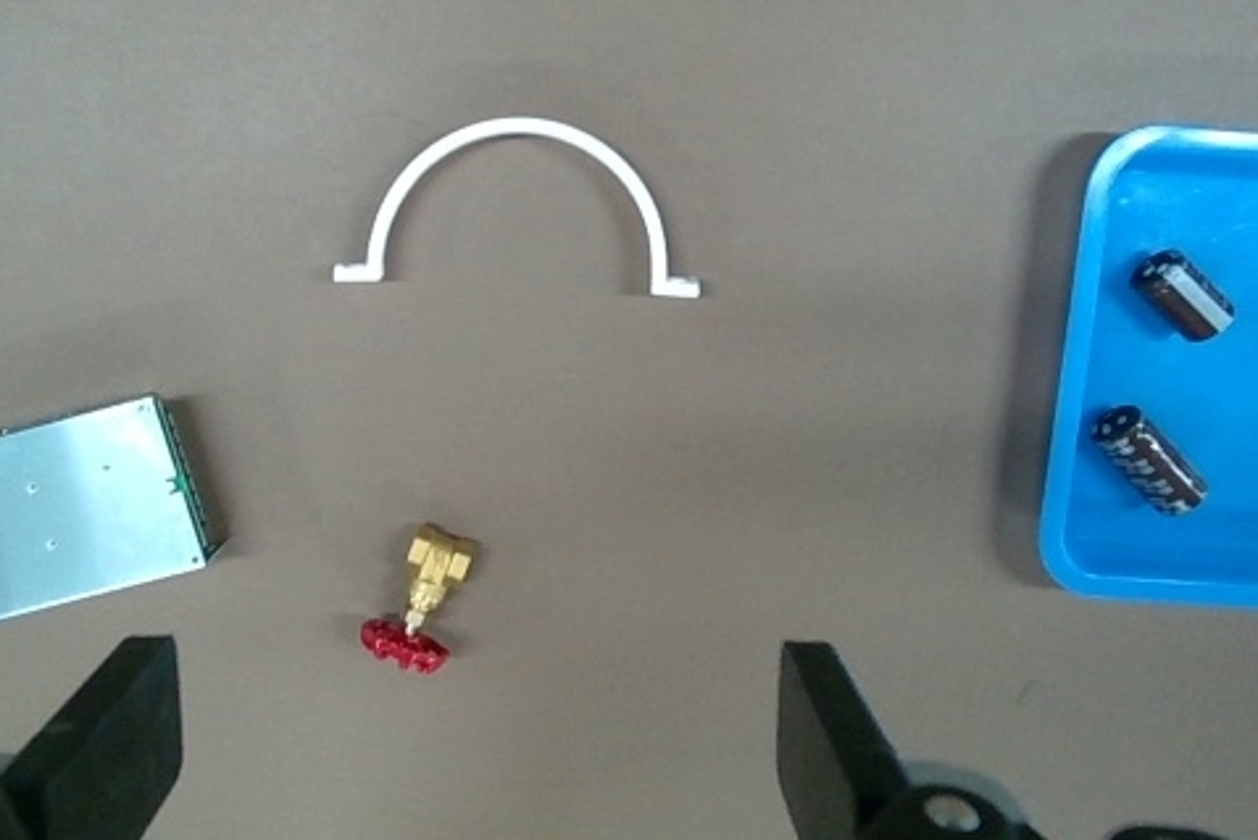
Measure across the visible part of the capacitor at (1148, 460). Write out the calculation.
Real size ≈ 7.0 cm
Edges: (1100, 412), (1195, 507)
Size in pixels = √((1195 − 1100)² + (507 − 412)²) = 134 px
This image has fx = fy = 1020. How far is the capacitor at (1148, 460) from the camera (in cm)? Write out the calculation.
Distance from the camera = focal length × real size ÷ size in pixels = 1020 × 7.0 ÷ 134 = 53.3 cm
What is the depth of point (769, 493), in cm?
59.1
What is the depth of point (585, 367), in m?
0.581
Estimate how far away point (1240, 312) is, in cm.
57.9
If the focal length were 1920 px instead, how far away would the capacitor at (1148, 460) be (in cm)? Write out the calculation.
Distance from the camera = focal length × real size ÷ size in pixels = 1920 × 7.0 ÷ 134 = 100.3 cm
